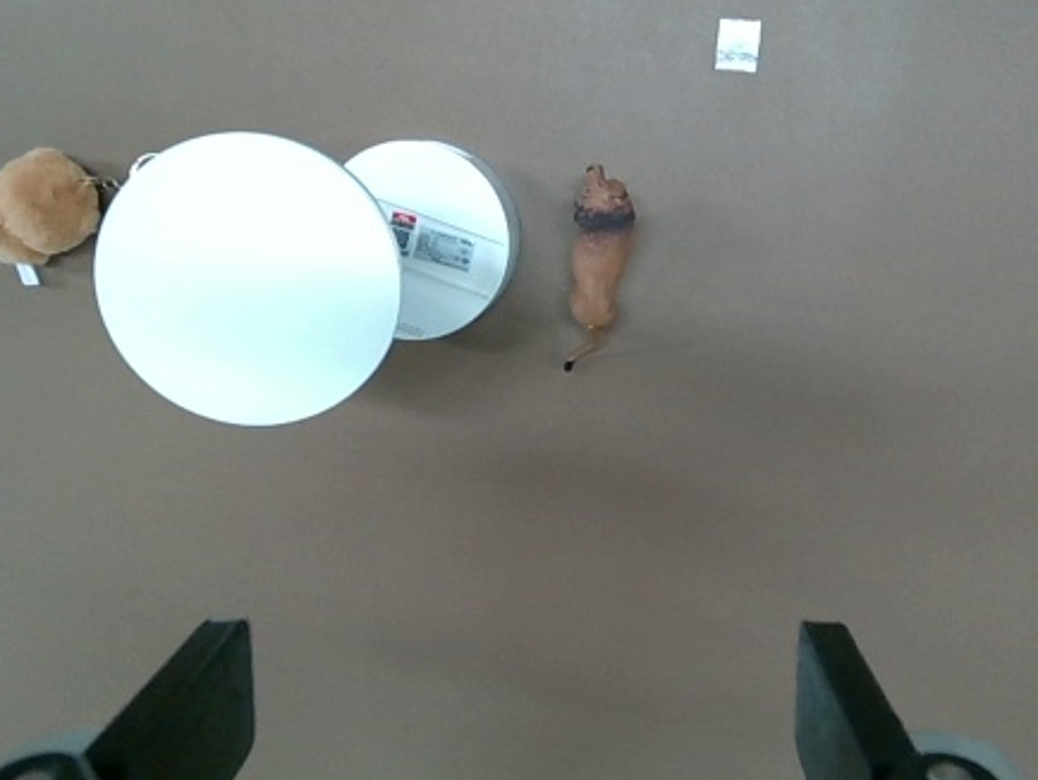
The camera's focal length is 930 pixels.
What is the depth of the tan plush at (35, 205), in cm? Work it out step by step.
True size: about 5.9 cm
Edge pixels: (13, 161), (59, 253)
Size in the image = sqrt((59 - 13)^2 + (253 - 161)^2) = 103 px
Distance = focal length * true size / size in the image = 930 * 5.9 / 103 = 53.3 cm
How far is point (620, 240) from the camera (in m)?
0.51
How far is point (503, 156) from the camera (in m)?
0.56
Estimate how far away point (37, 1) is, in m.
0.57
